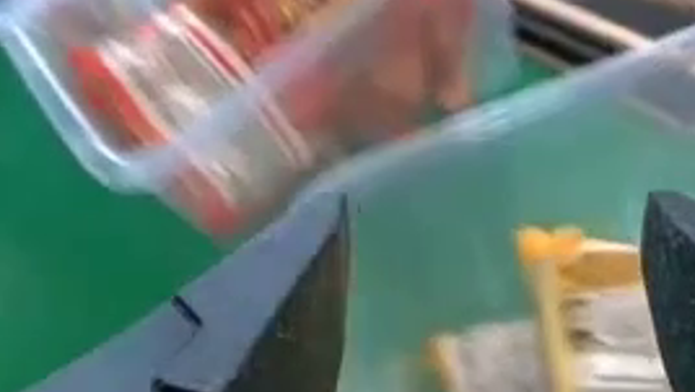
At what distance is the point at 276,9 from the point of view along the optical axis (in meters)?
0.54

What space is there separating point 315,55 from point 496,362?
0.640ft

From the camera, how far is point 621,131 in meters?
0.45

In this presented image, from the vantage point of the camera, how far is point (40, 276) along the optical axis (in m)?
0.61

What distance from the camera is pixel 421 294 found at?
468mm

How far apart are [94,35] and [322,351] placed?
0.50 m

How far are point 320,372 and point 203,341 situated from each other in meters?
0.02

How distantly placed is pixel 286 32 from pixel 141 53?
8.9cm

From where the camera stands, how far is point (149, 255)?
586 mm

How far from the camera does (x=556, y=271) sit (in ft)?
1.24

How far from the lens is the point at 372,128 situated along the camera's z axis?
1.755ft

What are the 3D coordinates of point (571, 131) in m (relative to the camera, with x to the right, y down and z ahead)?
(0.120, -0.035, 0.442)

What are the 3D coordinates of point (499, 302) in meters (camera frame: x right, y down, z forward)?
(0.084, 0.057, 0.466)

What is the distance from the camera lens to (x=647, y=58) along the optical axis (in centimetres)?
42.6

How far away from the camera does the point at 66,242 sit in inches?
24.40

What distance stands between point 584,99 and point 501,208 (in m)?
0.07

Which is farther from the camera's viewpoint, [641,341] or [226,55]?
[226,55]

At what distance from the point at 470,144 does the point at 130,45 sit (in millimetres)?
228

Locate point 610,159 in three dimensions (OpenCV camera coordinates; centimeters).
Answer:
(14.4, -2.0, 45.3)
